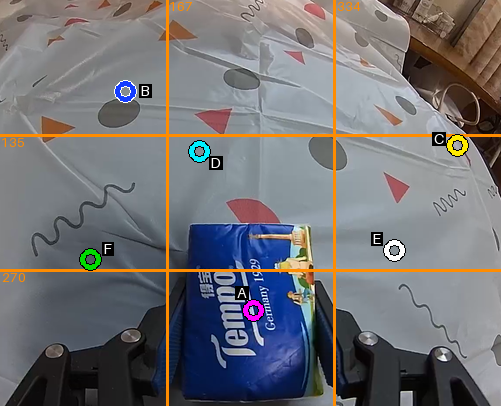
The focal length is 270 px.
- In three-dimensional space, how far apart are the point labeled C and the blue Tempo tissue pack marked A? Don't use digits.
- Thirteen inches
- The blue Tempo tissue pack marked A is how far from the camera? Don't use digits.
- Four inches
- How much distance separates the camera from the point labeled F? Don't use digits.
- Four inches
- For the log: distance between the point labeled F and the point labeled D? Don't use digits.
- Four inches
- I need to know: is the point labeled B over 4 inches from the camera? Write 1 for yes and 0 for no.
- 1
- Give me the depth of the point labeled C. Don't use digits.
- Ten inches
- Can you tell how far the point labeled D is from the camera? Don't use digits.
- Six inches
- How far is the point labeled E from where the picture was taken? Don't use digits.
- Six inches
